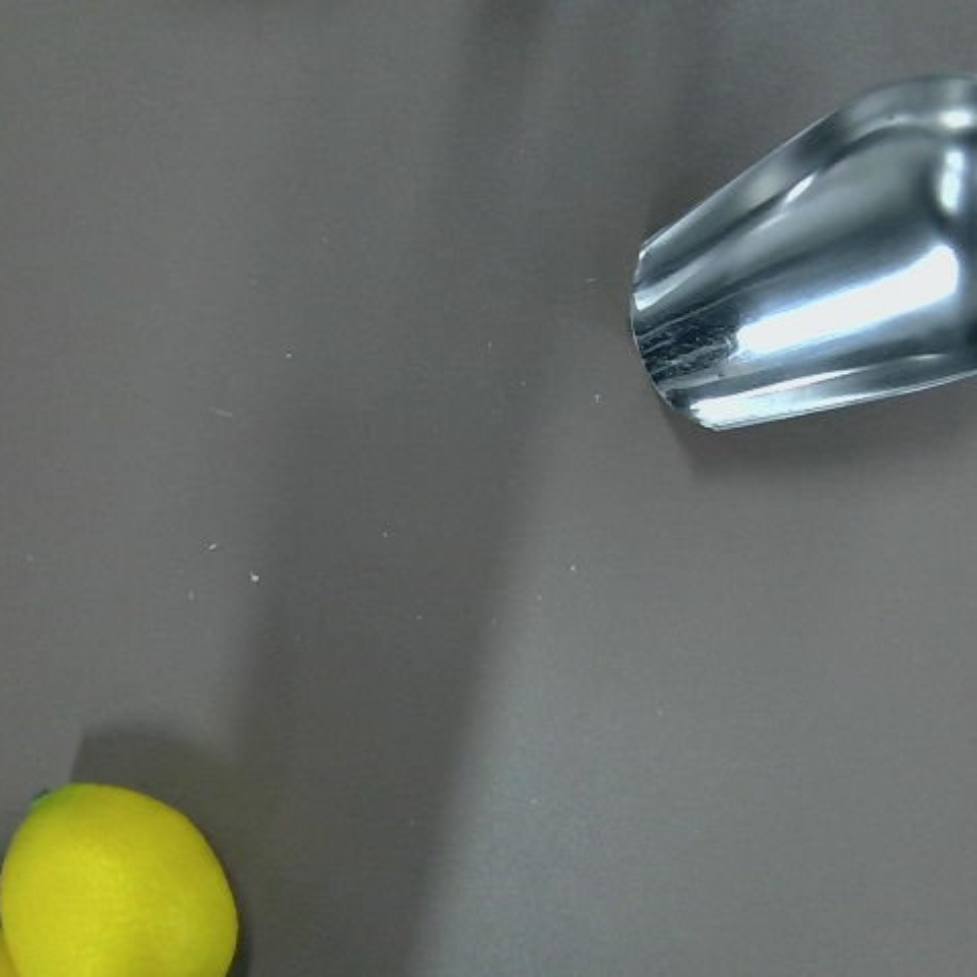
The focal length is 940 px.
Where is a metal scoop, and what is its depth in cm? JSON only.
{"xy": [868, 257], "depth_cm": 30.8}
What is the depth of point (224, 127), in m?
0.344
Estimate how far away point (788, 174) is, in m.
0.309
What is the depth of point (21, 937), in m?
0.291
